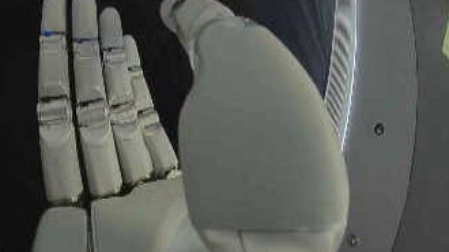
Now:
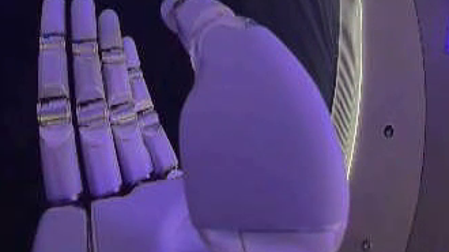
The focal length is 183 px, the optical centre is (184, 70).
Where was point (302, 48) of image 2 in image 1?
[297, 42]
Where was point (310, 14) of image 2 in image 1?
[306, 8]
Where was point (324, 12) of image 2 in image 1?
[320, 8]
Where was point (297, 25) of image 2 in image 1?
[292, 18]
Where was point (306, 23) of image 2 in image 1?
[302, 18]
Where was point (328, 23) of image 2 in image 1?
[323, 19]
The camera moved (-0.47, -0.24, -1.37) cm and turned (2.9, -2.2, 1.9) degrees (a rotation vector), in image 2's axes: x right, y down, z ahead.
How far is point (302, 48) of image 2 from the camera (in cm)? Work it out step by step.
Same point in image 1: (297, 42)
Lens distortion: too large to triangulate
Estimated depth ≈ 93.7 cm
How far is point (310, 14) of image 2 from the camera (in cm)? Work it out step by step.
Same point in image 1: (306, 8)
Lens distortion: too large to triangulate
Estimated depth ≈ 100.2 cm
